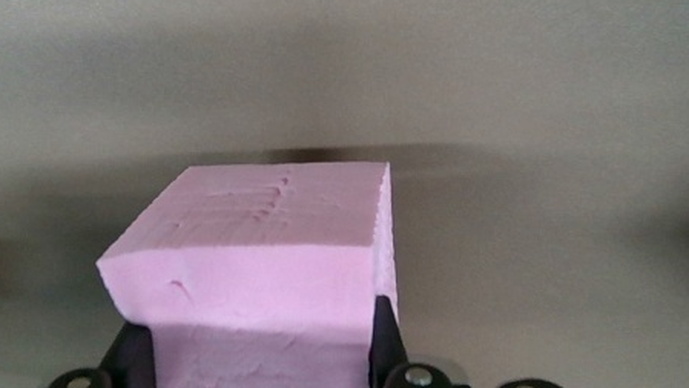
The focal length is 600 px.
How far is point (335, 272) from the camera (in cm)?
12.3
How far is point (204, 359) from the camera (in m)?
0.133
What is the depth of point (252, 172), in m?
0.180
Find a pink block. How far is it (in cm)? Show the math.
Position in the image: (253, 267)
Endpoints: (134, 322), (372, 316)
Span in the image = √((372 - 134)² + (322 - 316)²) = 238 px
Real span ≈ 5.4 cm
Distance from the camera = focal length · real span / span in the image = 600 · 5.4 / 238 = 13.6 cm
